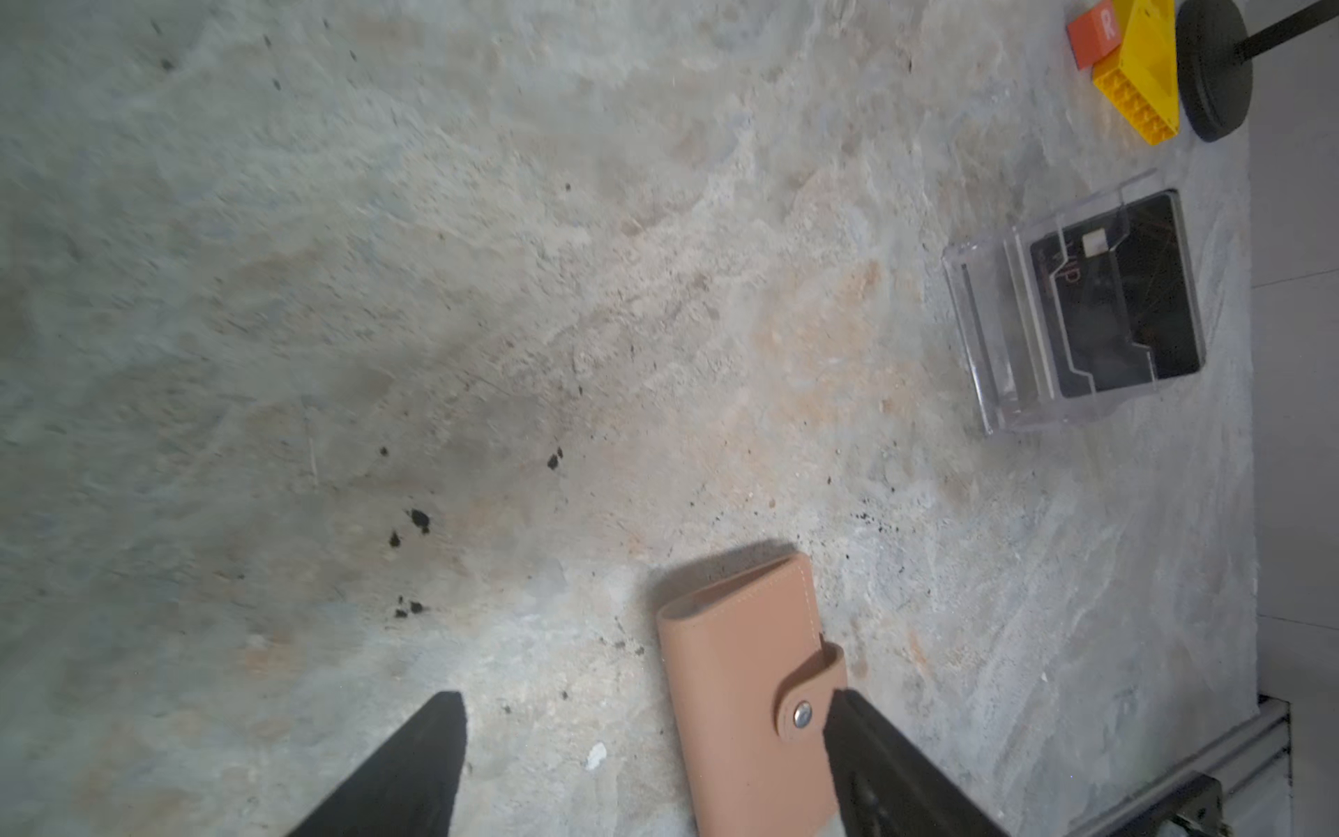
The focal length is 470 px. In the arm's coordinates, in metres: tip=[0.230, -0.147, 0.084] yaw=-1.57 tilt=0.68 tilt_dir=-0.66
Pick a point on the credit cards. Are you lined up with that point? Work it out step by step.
Credit cards: pixel (1114, 297)
Spot straight below the gripper: (554, 607)
Offset right in the picture ≈ 0.284 m
Offset up in the picture ≈ 0.129 m
Picture right, in the arm's axes = (cos(yaw), sin(yaw)) = (cos(-1.57), sin(-1.57)) = (0.001, -1.000)
Picture up, in the arm's axes = (-sin(yaw), cos(yaw)) = (1.000, 0.001)
Move = offset right × picture right + offset up × picture up = 0.284 × (0.001, -1.000) + 0.129 × (1.000, 0.001) = (0.129, -0.284) m
New position = tip + move = (0.230, -0.147) + (0.129, -0.284) = (0.359, -0.431) m
Distance to move = √(0.129² + (-0.284)²) = 0.312 m
Lined up (within 0.02 m)? 0.312 ≥ 0.02, so no
